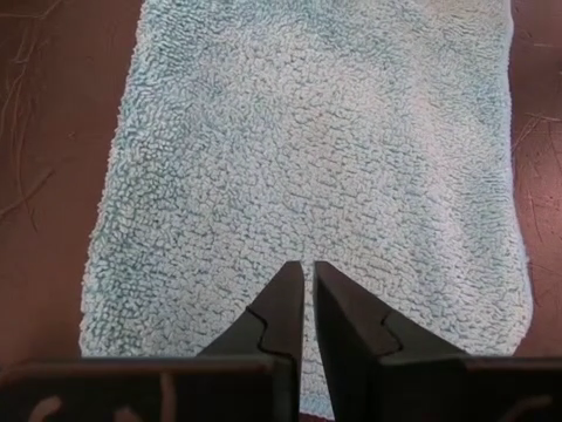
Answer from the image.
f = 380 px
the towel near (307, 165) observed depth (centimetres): 15
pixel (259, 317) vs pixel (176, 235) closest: pixel (259, 317)
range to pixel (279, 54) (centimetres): 16
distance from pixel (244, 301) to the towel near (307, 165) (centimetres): 6
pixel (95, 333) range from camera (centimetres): 12
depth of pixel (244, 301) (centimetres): 13
